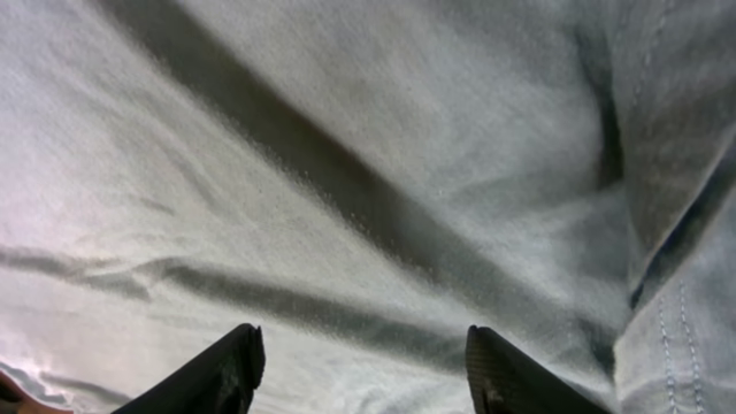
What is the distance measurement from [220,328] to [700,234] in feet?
0.666

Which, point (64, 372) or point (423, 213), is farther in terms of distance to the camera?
point (64, 372)

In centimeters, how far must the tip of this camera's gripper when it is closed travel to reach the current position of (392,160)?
5.1

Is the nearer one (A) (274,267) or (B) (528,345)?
(B) (528,345)

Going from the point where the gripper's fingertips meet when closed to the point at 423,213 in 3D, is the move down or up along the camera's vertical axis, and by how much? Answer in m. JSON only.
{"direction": "up", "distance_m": 0.032}

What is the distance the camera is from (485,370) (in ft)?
0.269

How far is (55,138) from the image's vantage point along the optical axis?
0.524ft

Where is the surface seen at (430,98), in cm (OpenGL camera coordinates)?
(1.7, 2.8, -9.6)

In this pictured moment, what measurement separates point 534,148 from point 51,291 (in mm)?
314

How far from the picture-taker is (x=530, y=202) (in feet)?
0.337

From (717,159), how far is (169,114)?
154 millimetres

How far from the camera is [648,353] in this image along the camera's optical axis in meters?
0.116

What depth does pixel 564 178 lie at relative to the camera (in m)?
0.096

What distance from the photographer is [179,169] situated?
143mm

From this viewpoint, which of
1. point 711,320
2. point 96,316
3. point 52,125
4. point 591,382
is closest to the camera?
point 711,320

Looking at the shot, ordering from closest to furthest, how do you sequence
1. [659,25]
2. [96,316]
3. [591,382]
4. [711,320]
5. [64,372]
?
[659,25]
[711,320]
[591,382]
[96,316]
[64,372]

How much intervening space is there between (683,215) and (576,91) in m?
0.040

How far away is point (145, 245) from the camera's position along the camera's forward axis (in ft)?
0.595

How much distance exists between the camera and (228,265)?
166 mm

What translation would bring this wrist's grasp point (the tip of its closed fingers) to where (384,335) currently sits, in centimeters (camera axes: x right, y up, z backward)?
(0.9, -1.9, -6.1)

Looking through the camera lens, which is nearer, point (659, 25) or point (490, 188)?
point (659, 25)

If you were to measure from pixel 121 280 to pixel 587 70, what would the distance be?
0.237m

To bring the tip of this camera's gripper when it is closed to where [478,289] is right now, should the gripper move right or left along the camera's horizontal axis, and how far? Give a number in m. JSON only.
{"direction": "right", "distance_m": 0.039}

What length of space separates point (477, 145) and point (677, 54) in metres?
0.044

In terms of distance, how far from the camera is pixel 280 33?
0.101 meters

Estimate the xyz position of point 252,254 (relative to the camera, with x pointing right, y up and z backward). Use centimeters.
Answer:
(-4.7, -2.1, -15.6)

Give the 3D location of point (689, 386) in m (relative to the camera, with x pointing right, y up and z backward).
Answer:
(0.103, -0.058, -0.118)
